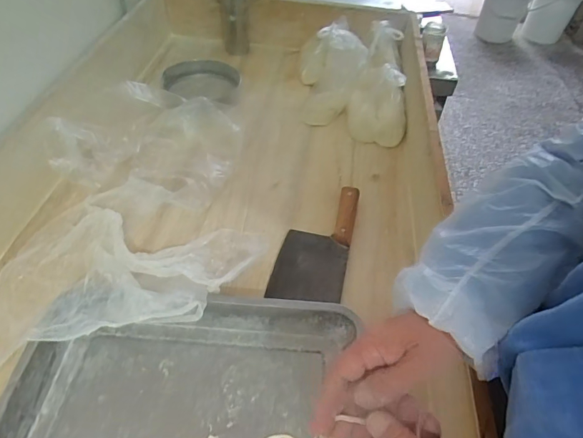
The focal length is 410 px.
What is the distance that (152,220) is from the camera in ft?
2.14

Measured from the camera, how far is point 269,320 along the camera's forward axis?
0.53m

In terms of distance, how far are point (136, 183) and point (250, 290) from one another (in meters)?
0.27

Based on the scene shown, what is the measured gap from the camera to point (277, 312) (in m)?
0.52

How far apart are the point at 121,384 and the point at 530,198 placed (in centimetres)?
48.0

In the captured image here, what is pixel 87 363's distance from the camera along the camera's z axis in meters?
0.50

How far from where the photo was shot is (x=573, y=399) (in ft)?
0.74

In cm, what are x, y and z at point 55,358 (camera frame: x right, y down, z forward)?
(-28.1, 16.5, 49.3)

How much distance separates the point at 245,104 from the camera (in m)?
0.85

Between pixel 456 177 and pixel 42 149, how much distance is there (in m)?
1.69

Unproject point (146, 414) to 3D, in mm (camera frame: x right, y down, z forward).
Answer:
(-165, 222, 471)

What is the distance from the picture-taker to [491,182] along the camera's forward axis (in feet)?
1.23

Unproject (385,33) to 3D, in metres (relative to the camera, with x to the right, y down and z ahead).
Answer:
(0.204, -0.399, 0.864)

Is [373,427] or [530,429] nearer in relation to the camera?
[530,429]

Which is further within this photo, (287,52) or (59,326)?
(287,52)

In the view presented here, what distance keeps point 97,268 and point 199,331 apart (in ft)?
0.51

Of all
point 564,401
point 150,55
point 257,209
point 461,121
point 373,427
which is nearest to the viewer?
point 564,401

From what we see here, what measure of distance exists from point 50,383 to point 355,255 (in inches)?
16.75

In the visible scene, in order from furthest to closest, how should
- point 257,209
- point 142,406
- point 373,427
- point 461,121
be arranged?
point 461,121 > point 257,209 > point 142,406 > point 373,427

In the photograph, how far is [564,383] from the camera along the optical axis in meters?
0.23

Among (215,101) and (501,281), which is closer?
(501,281)

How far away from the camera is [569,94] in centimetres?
221.1

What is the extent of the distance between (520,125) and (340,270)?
6.363 ft
